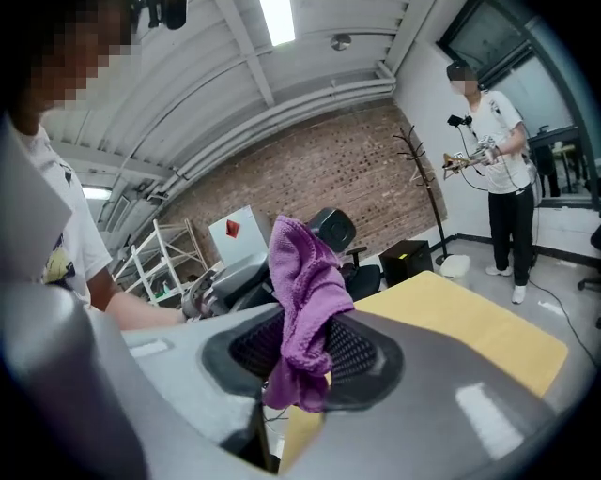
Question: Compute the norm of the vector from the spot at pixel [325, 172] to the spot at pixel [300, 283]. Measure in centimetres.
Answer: Estimated: 197.0 centimetres.

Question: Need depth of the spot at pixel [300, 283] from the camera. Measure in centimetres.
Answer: It's about 9.5 centimetres away.

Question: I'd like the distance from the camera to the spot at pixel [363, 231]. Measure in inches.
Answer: 73.3 inches or so.

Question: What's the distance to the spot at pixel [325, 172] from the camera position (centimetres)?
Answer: It's 179.9 centimetres away.

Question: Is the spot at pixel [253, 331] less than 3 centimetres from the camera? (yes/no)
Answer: No

